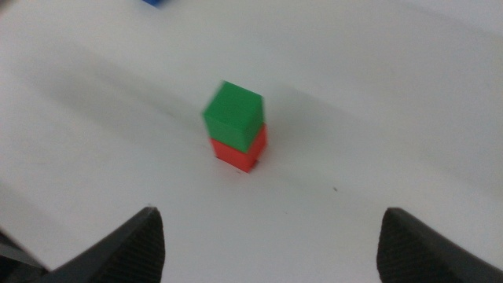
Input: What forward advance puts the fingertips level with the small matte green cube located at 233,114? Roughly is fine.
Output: 27 centimeters
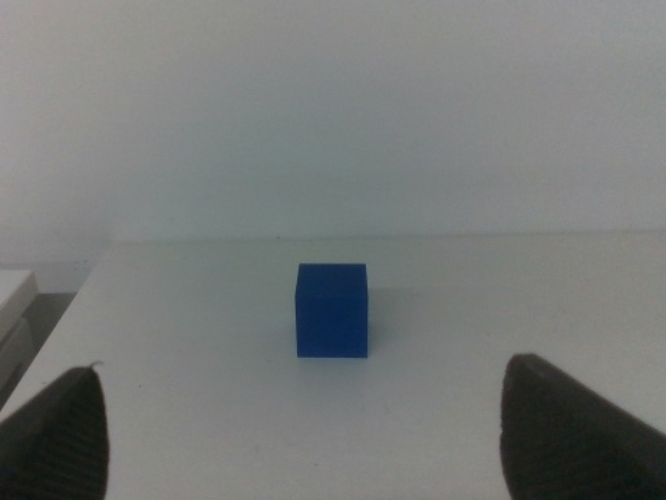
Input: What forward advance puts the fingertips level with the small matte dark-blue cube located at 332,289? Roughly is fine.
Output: 30 centimeters
